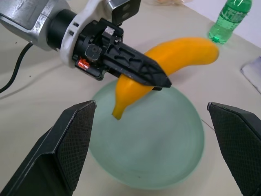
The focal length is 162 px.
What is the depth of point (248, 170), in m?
0.066
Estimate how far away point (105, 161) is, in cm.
21.9
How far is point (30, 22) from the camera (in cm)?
14.3
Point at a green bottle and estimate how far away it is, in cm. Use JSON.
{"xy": [227, 18], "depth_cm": 43.2}
